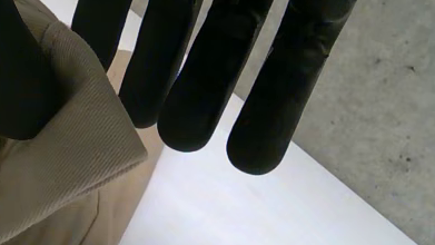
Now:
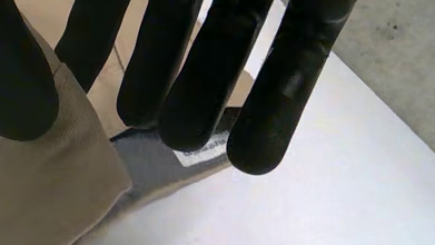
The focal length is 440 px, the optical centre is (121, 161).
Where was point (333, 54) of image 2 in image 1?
[345, 186]
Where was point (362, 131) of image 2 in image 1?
out of view
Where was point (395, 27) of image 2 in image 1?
[408, 159]
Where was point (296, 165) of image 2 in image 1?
out of view
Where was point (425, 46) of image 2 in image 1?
out of view
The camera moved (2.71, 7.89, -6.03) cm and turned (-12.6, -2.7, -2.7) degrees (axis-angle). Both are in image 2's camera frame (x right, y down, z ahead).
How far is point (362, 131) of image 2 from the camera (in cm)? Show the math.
In image 1: out of view, so can't triangulate
Estimated depth ≈ 51.1 cm
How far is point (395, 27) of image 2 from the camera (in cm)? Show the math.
In image 1: (408, 159)
Lens distortion: small
With the camera's turn undone = (408, 159) rotated by (12.6, 2.7, 2.7) degrees = (448, 74)
Parallax in x = 448 − 395 = 53 px
Pixels from centre = 448 − 121 = 327 px
Depth = (focal length × move right − pixels from centre × move ahead) / parallax = (440 × 2.71 − 327 × (-6.03)) / 53 = (1192.4 − (-1971.81)) / 53 = 3164.21 / 53 = 59.7 cm
